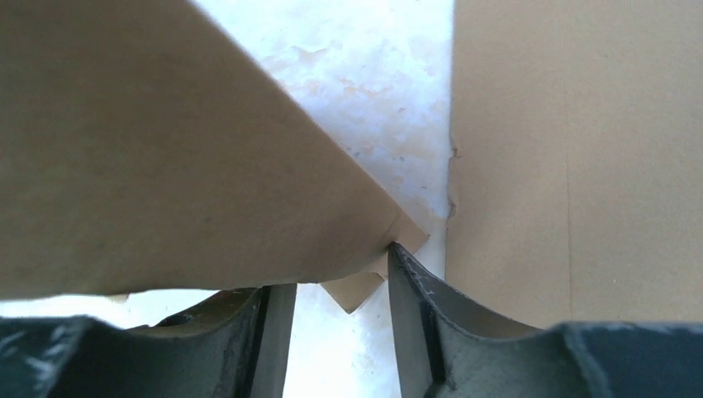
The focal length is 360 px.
**Tell me the distance from the camera to point (154, 225). Give it in millimeters. Use a full sentence.**
The range from the camera to point (154, 225) is 64 mm.

**Which is nearer in depth, point (514, 332) or point (132, 301)? Use a full sentence.**
Of the two, point (514, 332) and point (132, 301), the one nearest the camera is point (514, 332).

**From the viewpoint of this shot, is point (629, 182) under 90 mm away? (Y/N)**
N

**How far off is point (477, 324) from whoever took this picture, in millimeters? Use a full sentence.**
Along the camera's viewing axis, point (477, 324) is 72 mm out.

**point (326, 203) further from lens than point (268, 162)
(Y/N)**
Y

**How far do you reckon point (154, 225) is from point (629, 182), in millimeters? Use a full sentence.**
The Euclidean distance from point (154, 225) to point (629, 182) measures 206 mm.

**How much is the distance from point (132, 301) to point (514, 332), in millimeters? Use a full sentence.**
As the crow flies, point (132, 301) to point (514, 332) is 265 mm.

